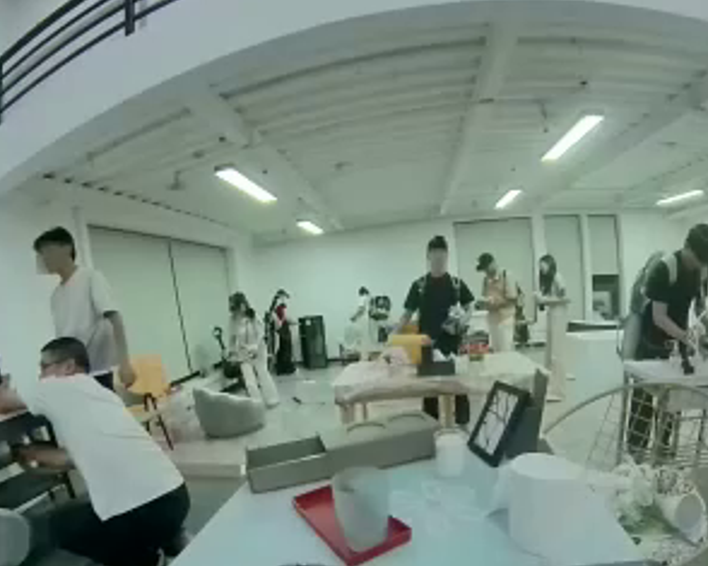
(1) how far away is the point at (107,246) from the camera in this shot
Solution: 366.1 cm
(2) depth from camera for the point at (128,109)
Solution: 200.8 cm
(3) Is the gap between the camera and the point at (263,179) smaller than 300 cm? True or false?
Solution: False
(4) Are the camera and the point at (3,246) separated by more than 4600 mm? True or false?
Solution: False
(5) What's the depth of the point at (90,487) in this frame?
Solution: 86.8 cm
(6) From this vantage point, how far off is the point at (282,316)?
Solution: 565.6 cm
